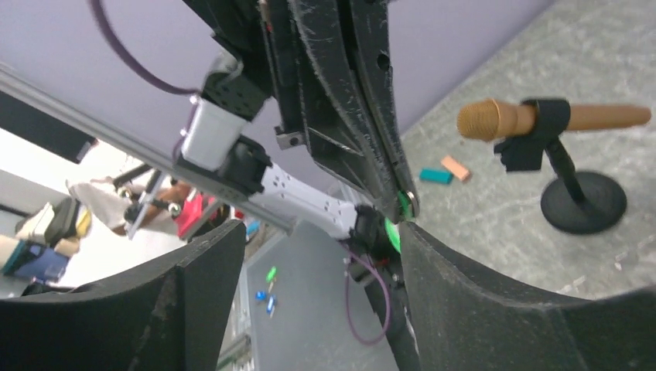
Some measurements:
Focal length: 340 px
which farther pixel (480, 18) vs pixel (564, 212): Pixel (480, 18)
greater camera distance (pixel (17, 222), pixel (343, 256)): Pixel (17, 222)
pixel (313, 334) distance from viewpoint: 76 cm
